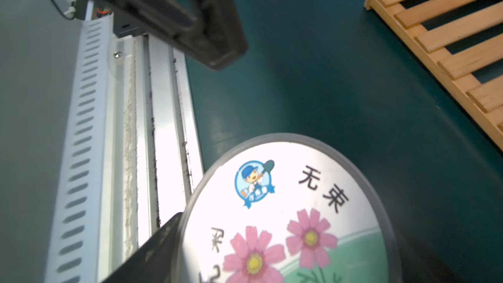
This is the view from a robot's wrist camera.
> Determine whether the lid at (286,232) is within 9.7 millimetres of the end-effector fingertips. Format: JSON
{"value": false}
